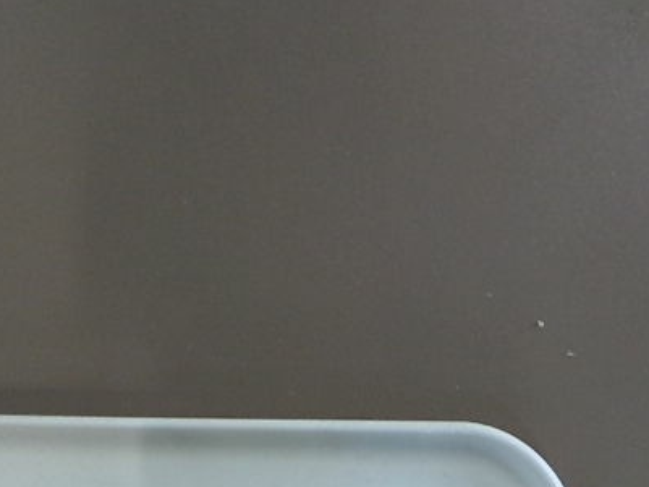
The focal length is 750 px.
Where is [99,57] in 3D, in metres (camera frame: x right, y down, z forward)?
(-0.081, -0.067, 0.278)

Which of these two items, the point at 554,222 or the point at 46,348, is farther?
the point at 46,348

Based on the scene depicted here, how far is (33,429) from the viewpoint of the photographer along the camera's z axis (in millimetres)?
262

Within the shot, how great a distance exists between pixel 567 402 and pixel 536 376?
12 mm

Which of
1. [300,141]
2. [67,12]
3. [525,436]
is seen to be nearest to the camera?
[525,436]

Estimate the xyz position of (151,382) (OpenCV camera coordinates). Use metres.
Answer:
(-0.059, 0.047, 0.260)

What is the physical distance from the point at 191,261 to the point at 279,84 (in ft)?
0.22

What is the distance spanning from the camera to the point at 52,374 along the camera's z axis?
0.27 meters

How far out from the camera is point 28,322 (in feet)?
0.89

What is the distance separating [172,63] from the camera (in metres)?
0.27

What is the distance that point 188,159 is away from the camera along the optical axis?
26.6 centimetres

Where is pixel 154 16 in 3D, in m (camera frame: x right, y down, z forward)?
(-0.061, -0.082, 0.275)

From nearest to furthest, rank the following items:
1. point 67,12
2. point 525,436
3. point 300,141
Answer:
point 525,436, point 300,141, point 67,12

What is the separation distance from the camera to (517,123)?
24.5 cm

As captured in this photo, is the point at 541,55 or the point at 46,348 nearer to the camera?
the point at 541,55

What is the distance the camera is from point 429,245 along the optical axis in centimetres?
24.6

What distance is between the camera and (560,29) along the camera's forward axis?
245 mm

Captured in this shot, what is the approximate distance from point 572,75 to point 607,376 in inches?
3.89

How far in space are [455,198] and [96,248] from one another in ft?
0.41

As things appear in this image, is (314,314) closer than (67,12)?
Yes

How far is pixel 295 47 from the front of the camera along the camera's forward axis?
26.3 cm

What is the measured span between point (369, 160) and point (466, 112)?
0.04m

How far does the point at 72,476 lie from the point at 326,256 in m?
0.11
